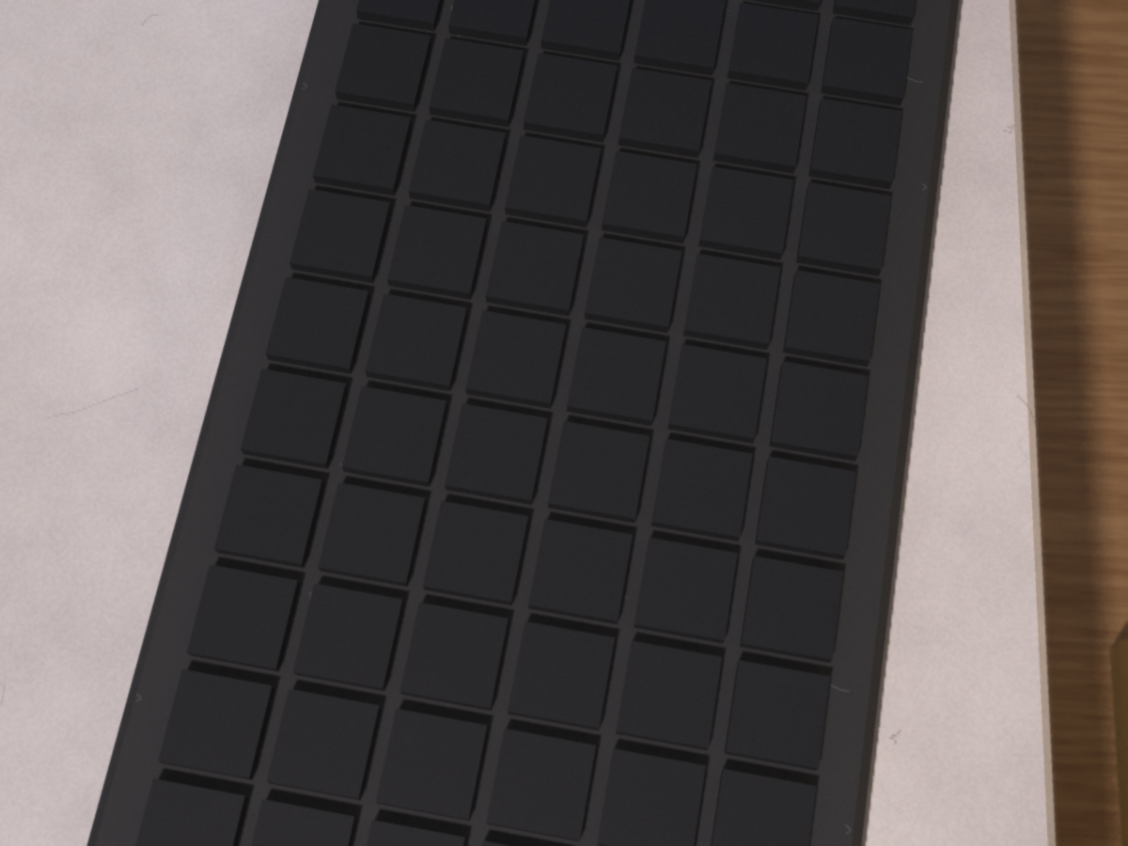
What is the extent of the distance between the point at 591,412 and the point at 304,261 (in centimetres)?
6.2

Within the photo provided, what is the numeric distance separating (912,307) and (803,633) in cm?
6.8

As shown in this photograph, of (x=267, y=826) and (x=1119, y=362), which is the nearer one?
(x=267, y=826)

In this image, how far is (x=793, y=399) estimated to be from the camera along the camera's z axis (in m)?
0.29

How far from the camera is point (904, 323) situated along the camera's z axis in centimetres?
30.2

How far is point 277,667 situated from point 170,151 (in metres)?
0.12

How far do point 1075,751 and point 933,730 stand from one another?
0.91 meters

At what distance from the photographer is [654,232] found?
0.30m

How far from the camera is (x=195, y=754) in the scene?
27.2 centimetres

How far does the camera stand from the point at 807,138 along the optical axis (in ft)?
1.03

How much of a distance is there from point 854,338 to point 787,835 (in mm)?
92

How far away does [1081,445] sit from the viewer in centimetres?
120.7

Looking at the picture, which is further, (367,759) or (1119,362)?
(1119,362)

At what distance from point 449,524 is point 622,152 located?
3.22 inches

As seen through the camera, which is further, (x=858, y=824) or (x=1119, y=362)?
(x=1119, y=362)

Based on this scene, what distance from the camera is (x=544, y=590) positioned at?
11.08 inches

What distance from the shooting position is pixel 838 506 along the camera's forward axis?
0.29m

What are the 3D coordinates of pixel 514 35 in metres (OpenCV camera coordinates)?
(-0.010, -0.078, 0.320)

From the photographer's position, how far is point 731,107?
0.31 metres

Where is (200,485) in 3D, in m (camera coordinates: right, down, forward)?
(-0.066, 0.011, 0.291)

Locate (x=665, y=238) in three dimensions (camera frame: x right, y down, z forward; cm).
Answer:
(2.0, -3.6, 30.7)
